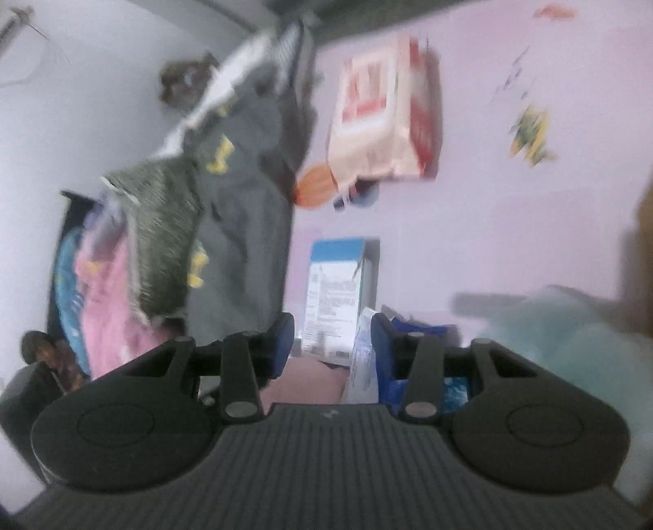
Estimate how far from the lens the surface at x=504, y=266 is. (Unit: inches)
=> about 9.3 in
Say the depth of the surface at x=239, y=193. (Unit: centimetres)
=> about 40.4 cm
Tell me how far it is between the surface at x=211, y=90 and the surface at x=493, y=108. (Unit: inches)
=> about 25.2 in
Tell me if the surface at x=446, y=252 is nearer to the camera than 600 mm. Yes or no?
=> yes
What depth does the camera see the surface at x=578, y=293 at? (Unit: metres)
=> about 0.188 m
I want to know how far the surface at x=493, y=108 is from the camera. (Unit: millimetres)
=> about 269 mm
